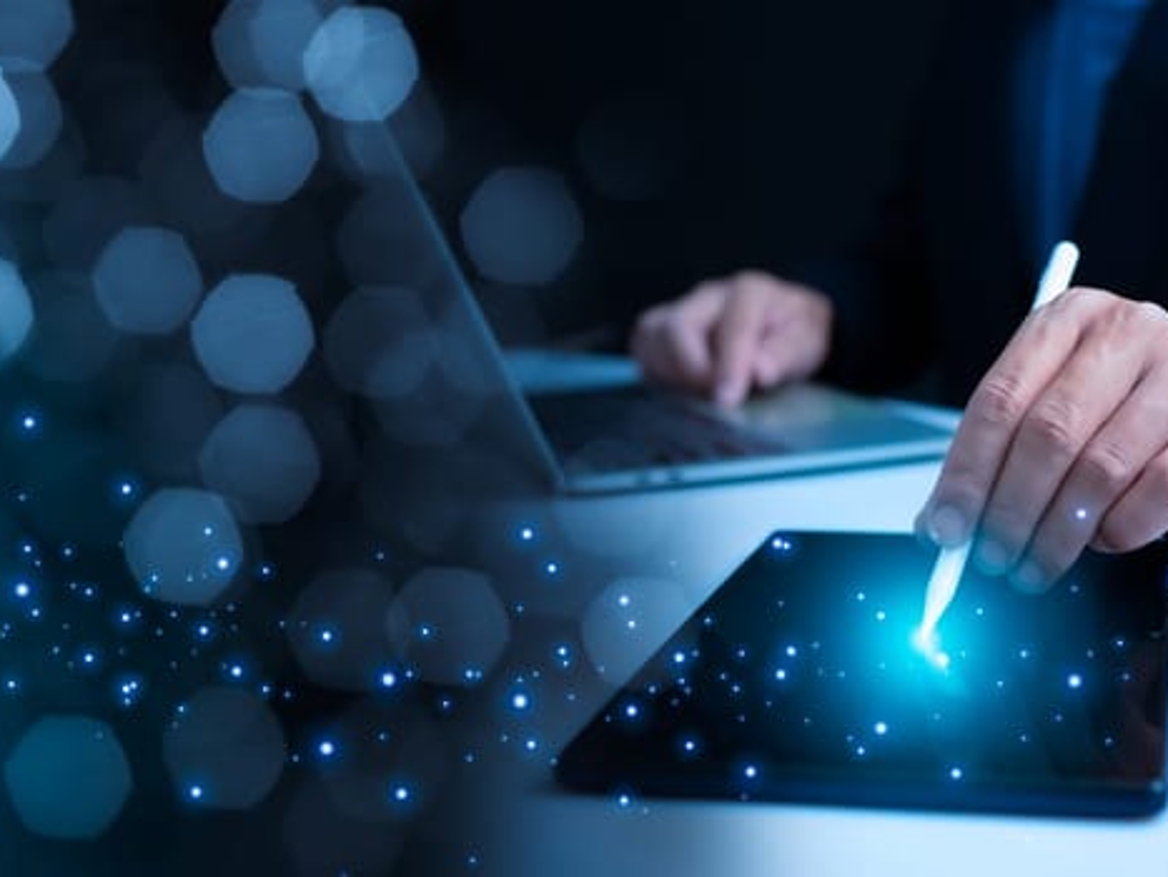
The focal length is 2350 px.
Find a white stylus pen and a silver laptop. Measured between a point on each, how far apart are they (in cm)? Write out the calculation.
White stylus pen: at (961, 552), depth ≈ 84.6 cm
Silver laptop: at (630, 409), depth ≈ 124.6 cm
Gap across the image ≈ 12.2 cm
Depth gap = 124.6 - 84.6 = 40.0 cm
Straight-line distance = √(gap across the image² + depth gap²) = √(12.2² + 40.0²) = 41.8 cm
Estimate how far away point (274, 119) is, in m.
0.974
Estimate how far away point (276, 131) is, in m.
0.977
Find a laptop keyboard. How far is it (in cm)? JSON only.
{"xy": [640, 432], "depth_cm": 118.1}
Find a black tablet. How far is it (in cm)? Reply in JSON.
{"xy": [898, 697], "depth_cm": 79.8}
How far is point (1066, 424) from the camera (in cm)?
85.3
